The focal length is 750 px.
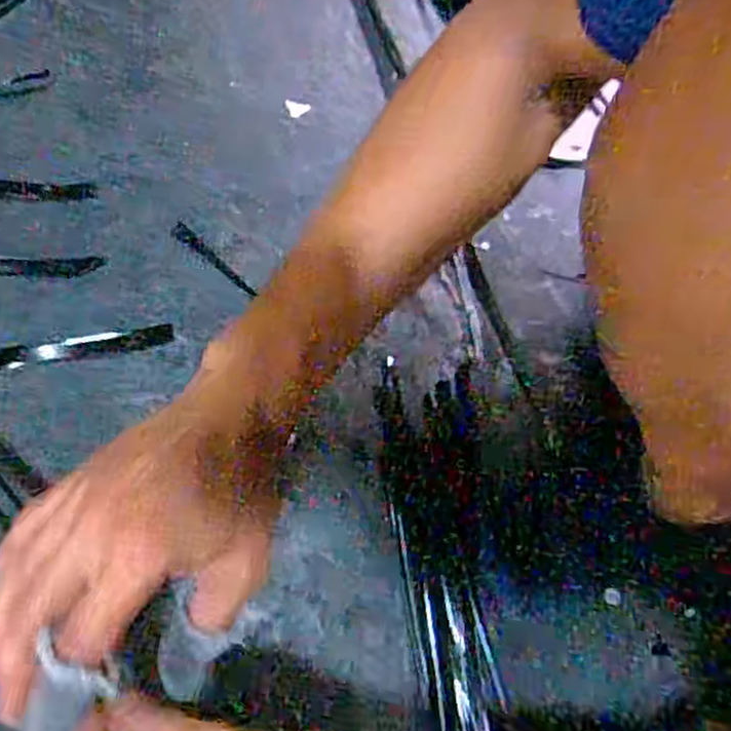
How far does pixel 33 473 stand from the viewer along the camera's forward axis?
1.709 ft

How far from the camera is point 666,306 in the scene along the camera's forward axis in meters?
0.466

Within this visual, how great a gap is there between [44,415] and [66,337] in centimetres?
6.3

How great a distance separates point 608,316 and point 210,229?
0.308 m

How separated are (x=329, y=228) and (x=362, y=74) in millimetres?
144

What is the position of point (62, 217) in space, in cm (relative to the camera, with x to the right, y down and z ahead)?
(-25.0, -12.1, 57.3)

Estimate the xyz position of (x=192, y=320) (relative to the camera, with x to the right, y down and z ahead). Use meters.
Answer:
(-0.142, -0.036, 0.578)

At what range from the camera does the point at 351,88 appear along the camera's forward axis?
649mm

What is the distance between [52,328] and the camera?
0.546 metres

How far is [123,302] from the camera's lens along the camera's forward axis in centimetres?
56.6

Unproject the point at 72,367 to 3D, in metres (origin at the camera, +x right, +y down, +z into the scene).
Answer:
(-0.229, 0.001, 0.546)

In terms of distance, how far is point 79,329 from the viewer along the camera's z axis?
553 mm

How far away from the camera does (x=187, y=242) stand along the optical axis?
0.597 meters

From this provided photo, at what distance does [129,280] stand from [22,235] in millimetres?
96

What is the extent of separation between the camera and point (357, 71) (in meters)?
0.657

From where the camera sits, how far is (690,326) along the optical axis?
0.466 m

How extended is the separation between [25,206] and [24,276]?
6.0 cm
